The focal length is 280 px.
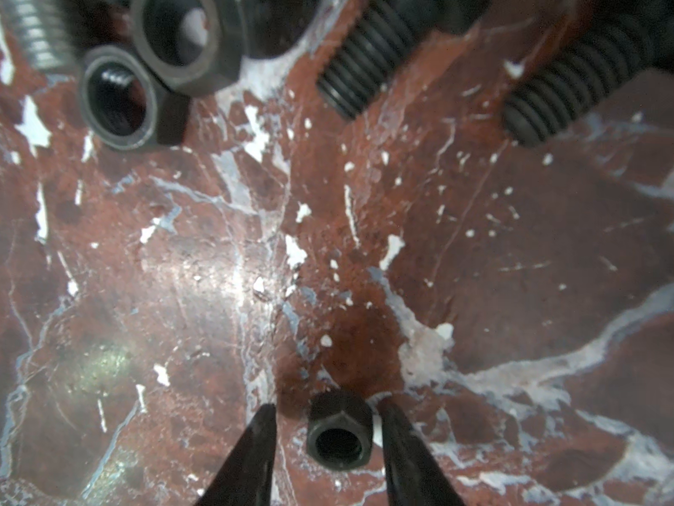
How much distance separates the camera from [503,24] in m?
0.07

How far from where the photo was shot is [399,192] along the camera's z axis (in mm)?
78

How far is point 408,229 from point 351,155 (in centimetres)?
2.5

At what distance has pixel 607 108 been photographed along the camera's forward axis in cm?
7.0

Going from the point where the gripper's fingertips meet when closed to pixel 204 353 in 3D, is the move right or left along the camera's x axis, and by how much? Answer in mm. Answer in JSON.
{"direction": "left", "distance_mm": 41}

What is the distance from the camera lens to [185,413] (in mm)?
105

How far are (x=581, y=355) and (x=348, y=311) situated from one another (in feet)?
0.23

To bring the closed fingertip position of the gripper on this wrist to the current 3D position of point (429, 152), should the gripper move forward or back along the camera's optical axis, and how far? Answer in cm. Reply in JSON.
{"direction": "back", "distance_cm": 1.9}

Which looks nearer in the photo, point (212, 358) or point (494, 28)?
point (494, 28)

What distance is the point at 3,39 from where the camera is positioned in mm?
73

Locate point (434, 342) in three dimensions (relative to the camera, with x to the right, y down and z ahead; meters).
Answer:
(0.030, 0.026, 0.090)

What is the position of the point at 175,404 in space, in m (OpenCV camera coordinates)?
(-0.061, 0.053, 0.105)

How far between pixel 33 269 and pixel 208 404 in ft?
0.24

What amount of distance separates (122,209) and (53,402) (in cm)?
8.7

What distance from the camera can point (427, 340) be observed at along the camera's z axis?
0.09m

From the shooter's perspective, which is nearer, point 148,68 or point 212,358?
point 148,68

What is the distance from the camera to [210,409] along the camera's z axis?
104 millimetres

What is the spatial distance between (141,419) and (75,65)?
112mm

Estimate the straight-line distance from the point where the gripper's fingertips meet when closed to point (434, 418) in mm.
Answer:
38

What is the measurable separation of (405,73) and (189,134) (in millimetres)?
59

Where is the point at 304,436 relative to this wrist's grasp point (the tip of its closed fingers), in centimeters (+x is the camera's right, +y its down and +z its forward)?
(-0.7, 1.2, 1.1)

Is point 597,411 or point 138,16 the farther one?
point 597,411

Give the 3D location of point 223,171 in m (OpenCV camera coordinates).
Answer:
(-0.032, -0.021, 0.079)

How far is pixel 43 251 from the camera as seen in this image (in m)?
0.09

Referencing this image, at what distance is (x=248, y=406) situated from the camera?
0.336 feet
